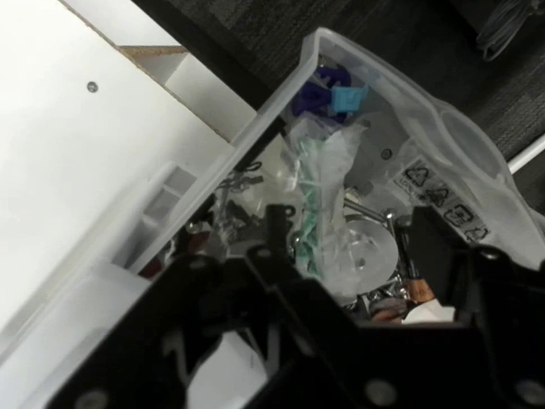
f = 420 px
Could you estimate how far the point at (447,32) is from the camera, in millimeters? approx. 1037 mm
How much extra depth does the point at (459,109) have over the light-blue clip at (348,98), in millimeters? approx. 913 mm
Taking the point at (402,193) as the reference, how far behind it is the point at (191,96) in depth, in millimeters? approx. 378 mm
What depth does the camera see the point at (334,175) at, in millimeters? approx. 209 mm
